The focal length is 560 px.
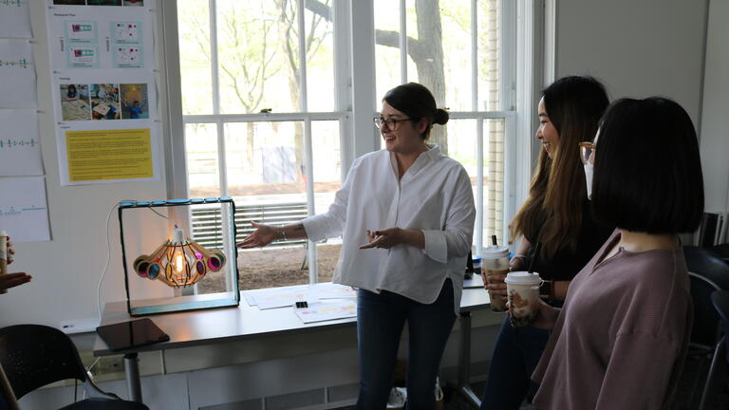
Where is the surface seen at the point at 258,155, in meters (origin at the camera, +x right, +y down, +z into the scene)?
(-0.52, -0.24, 2.74)

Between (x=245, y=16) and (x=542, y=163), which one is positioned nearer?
(x=542, y=163)

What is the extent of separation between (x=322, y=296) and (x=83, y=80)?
4.51 feet

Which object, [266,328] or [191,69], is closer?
[266,328]

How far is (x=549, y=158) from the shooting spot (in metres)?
1.76

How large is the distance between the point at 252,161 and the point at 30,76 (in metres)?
0.98

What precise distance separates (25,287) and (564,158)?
86.6 inches

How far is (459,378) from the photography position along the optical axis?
302 centimetres

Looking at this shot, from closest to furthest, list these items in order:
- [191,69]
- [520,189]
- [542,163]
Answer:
1. [542,163]
2. [191,69]
3. [520,189]

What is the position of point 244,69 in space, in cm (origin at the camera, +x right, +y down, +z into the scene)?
(-57, -64, 266)

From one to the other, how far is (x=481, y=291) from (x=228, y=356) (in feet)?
3.85

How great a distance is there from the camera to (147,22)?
2389 millimetres

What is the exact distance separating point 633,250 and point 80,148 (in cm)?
217

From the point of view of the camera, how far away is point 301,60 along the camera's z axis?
107 inches

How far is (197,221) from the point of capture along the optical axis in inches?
104

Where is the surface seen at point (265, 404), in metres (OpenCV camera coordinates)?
(-0.50, 1.00, 2.79)

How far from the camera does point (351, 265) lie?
2014mm

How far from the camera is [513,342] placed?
1666mm

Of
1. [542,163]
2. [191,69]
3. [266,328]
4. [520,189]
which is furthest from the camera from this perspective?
[520,189]

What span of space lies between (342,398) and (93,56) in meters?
2.02

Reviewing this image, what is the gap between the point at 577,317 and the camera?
42.2 inches

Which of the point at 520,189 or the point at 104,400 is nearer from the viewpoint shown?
the point at 104,400

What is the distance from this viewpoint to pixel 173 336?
2041 millimetres
